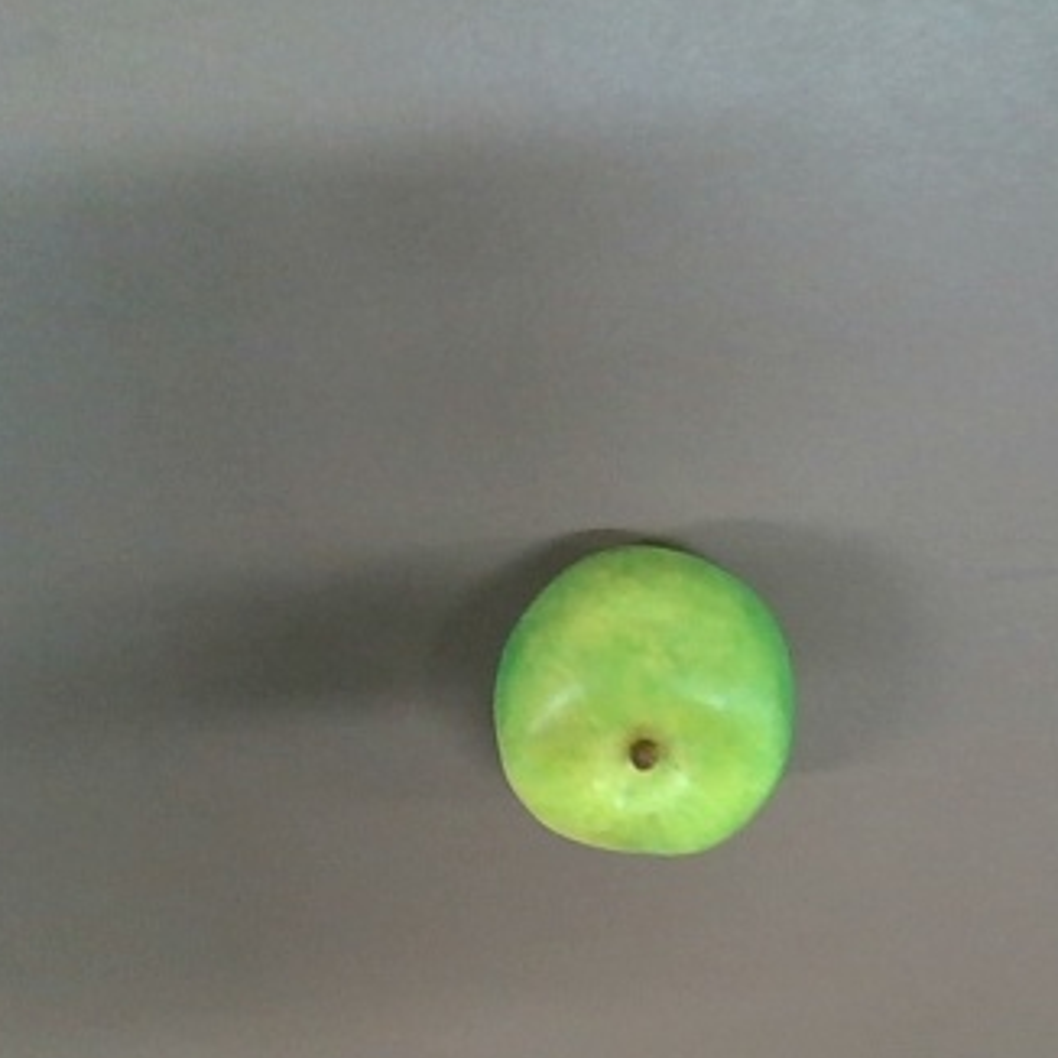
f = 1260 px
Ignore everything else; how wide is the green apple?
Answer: ~3 inches.
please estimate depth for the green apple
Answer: ~12 inches.
